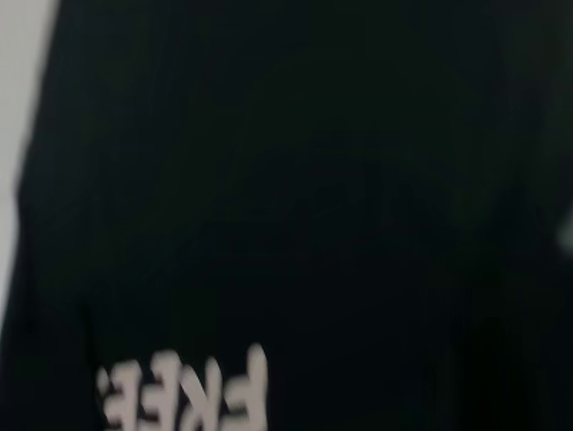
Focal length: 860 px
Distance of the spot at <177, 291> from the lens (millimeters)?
The spot at <177, 291> appears at a camera distance of 516 mm.
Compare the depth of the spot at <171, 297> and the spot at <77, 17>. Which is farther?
Between the spot at <171, 297> and the spot at <77, 17>, the more distant from the lens is the spot at <77, 17>.
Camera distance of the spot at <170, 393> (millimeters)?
The distance between the lens and the spot at <170, 393> is 489 mm.
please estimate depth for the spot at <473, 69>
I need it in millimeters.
Along the camera's viewing axis, the spot at <473, 69> is 396 mm out.
